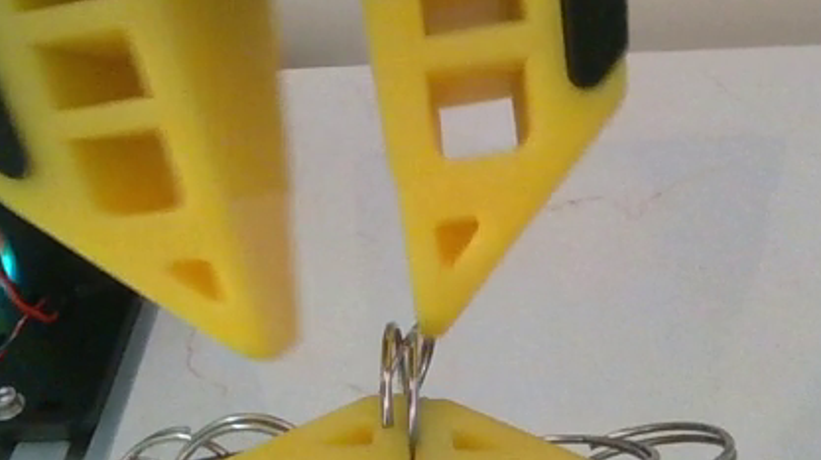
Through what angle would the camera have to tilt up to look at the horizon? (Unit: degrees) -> about 37°
